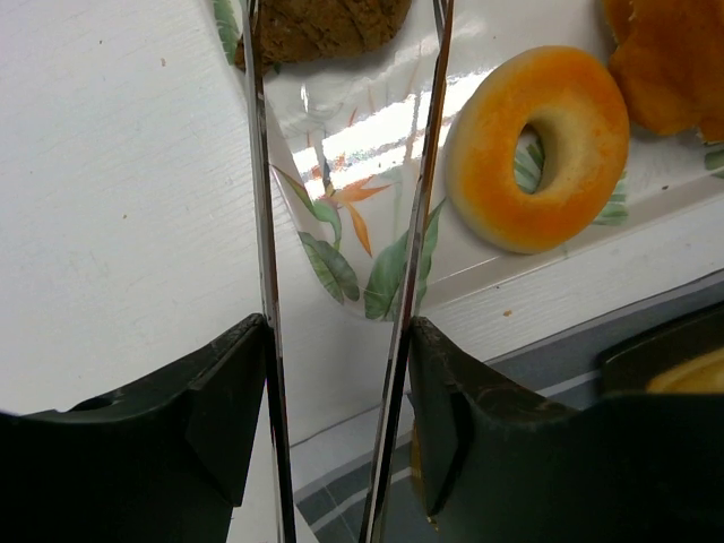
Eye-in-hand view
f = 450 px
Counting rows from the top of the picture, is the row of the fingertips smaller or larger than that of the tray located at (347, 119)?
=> Larger
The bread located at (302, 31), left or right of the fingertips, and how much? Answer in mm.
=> left: 19
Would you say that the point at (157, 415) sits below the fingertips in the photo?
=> Yep
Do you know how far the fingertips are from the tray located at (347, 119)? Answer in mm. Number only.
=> 139
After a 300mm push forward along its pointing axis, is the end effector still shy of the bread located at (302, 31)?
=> Nope
